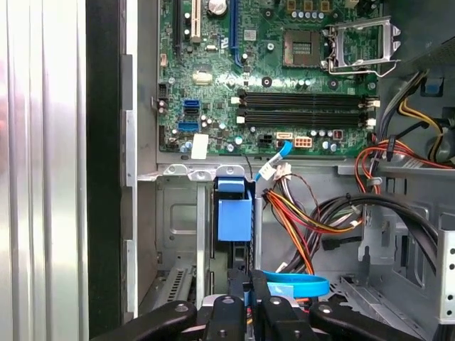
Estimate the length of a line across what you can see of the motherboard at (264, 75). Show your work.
Physical size ≈ 24.5 cm
Endpoints: (159, 74), (376, 78)
Apparent size = √((376 - 159)² + (78 - 74)²) = 217 px
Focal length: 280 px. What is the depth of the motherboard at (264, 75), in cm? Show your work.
Depth = focal length × physical size / apparent size = 280 × 24.5 / 217 = 31.6 cm
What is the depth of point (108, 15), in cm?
15.4
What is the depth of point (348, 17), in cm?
31.3
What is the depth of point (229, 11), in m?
0.311
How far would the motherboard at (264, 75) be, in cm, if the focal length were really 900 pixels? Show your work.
Depth = focal length × physical size / apparent size = 900 × 24.5 / 217 = 101.6 cm
